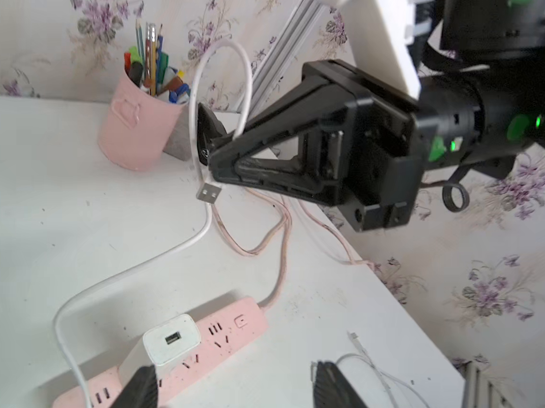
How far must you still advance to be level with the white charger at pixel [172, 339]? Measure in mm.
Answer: About 111mm, forward only.
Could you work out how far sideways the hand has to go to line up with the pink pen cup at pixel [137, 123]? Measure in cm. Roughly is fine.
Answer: 13cm left, more or less.
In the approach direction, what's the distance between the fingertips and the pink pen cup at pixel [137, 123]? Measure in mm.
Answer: The pink pen cup at pixel [137, 123]: 350mm.
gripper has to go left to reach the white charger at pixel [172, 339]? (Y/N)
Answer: Y.
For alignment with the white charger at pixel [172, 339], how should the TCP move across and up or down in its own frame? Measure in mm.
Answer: Move the gripper 52mm left and 113mm down.
